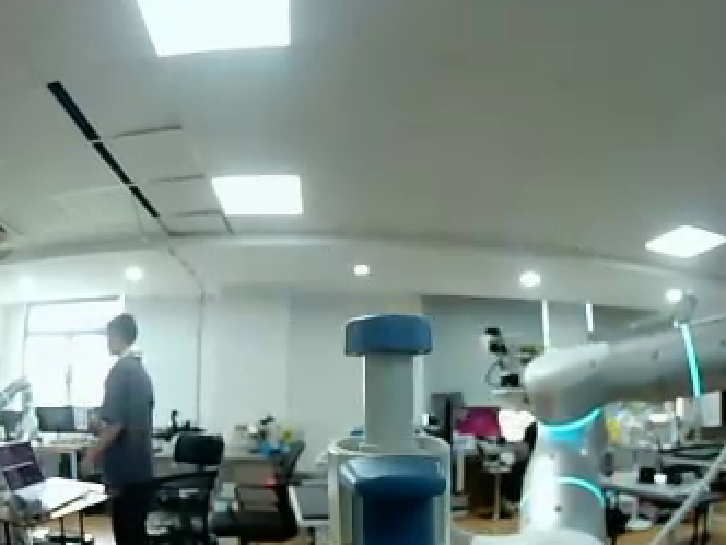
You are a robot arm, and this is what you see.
Comparing how far the surface at (44, 535) and the surface at (121, 60) are from the camera, the nearer is the surface at (121, 60).
Comparing how far the surface at (375, 1) and the surface at (451, 187) are from the camera, the nearer is the surface at (375, 1).
Comparing how far the surface at (676, 244) and the surface at (263, 93) are from the camera, the nearer is the surface at (263, 93).
The estimated depth of the surface at (412, 178) from the camera is 3.1 m.
Measured in 3D, the distance from the surface at (676, 244) to the surface at (263, 93) is 3.8 m.
The estimated distance from the surface at (44, 535) to the surface at (121, 60) is 2.7 m.
